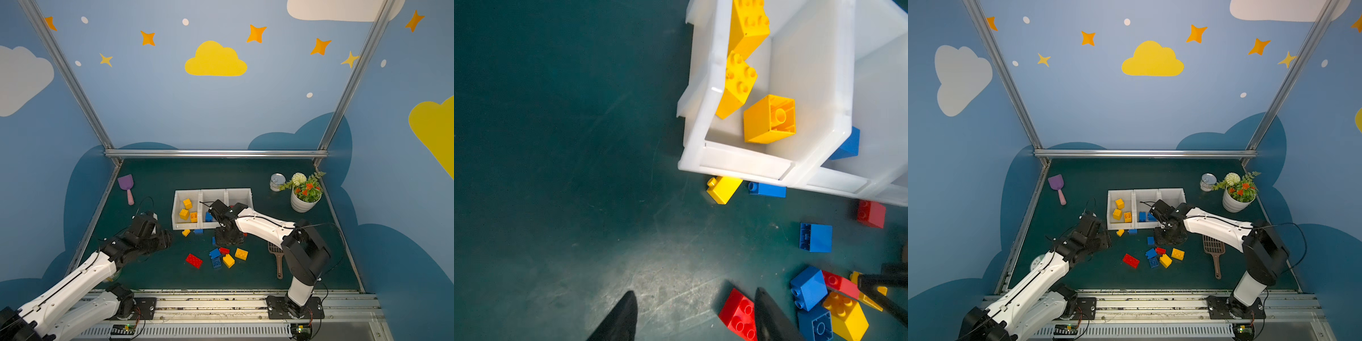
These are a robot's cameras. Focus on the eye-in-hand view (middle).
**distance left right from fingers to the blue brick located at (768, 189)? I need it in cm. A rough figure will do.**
I'd say 8 cm right.

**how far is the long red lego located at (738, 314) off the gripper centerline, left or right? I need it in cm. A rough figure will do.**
4 cm right, roughly.

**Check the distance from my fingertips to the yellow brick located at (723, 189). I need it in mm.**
I estimate 104 mm.

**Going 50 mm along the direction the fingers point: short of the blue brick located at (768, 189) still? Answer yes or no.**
Yes.

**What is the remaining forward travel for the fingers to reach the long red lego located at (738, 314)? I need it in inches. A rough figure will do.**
Estimated 2 in.

